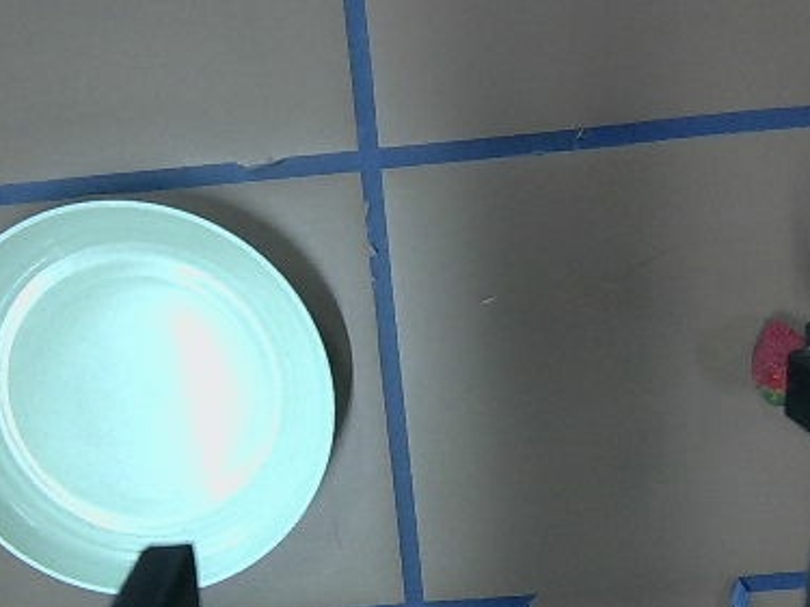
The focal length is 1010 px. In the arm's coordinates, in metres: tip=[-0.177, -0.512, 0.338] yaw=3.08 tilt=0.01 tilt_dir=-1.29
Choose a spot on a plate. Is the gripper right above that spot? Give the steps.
Plate: pixel (130, 383)
Spot straight below the gripper: (468, 264)
Offset right in the picture: about -0.168 m
Offset up in the picture: about -0.055 m
Picture right, in the arm's axes = (cos(yaw), sin(yaw)) = (cos(3.08), sin(3.08)) = (-0.998, 0.062)
Picture up, in the arm's axes = (-sin(yaw), cos(yaw)) = (-0.062, -0.998)
Move = offset right * picture right + offset up * picture up = -0.168 * (-0.998, 0.062) + (-0.055) * (-0.062, -0.998) = (0.171, 0.044) m
Target = tip + move = (-0.177, -0.512) + (0.171, 0.044) = (-0.006, -0.468) m
Length of the move = sqrt(0.171^2 + 0.044^2) = 0.177 m
Lined up (within 0.02 m)? 0.177 >= 0.02, so no
